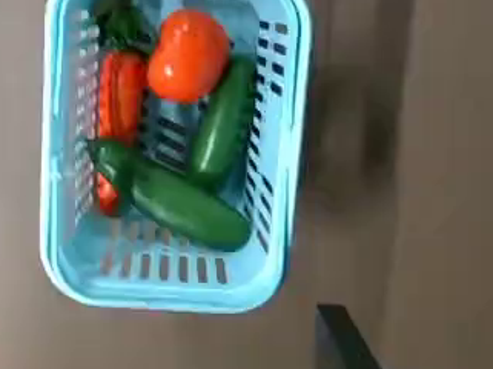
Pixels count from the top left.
To face the tomato head-on, the hand should translate two centimetres right and five centimetres up.
The Euclidean distance from the gripper fingertips to the basket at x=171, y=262 is thirty-nine centimetres.
Only counting the approach direction, the tomato is forward of the fingertip plane by thirty-seven centimetres.
